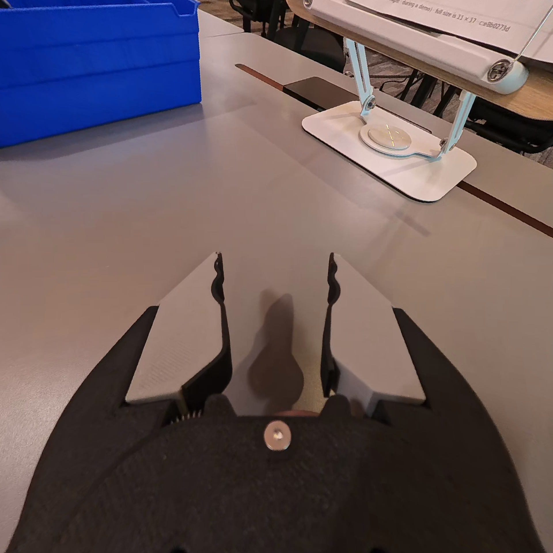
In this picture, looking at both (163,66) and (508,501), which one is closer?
(508,501)

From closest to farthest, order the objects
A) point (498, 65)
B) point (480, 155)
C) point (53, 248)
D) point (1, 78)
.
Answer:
point (498, 65)
point (53, 248)
point (1, 78)
point (480, 155)

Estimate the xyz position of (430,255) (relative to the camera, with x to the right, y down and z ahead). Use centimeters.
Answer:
(15.5, -2.1, 23.4)

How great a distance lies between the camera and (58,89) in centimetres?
24.7

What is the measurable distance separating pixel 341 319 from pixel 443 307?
16.9 cm

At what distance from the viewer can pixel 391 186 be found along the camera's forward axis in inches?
11.44

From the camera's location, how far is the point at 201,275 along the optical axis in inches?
4.31

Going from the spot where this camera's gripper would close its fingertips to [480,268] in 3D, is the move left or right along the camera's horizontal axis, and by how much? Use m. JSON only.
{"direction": "right", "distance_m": 0.203}

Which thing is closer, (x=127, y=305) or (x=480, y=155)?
(x=127, y=305)

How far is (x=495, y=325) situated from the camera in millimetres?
198

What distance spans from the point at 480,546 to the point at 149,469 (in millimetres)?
58

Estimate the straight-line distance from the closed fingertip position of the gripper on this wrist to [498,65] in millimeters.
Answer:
202

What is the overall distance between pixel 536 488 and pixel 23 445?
298 mm

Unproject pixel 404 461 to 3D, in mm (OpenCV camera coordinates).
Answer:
(25, 37, 46)

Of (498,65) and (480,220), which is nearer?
(498,65)

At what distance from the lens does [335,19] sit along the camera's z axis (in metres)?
0.218

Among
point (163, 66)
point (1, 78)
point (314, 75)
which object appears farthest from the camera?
point (314, 75)

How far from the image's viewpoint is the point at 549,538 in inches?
5.04

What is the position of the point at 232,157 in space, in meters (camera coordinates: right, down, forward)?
(-0.055, -0.149, 0.290)

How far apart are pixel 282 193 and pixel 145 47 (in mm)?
232

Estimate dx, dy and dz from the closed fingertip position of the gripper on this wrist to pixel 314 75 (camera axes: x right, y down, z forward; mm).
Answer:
(76, -392, 316)

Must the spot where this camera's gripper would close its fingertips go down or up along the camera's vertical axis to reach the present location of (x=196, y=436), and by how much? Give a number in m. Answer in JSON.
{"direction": "down", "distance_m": 0.048}

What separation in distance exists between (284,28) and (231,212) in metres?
1.961

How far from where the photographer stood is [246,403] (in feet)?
0.487

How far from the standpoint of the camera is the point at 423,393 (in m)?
0.062

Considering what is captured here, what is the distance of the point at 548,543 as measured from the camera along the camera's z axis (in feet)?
0.417

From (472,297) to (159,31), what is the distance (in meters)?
0.435
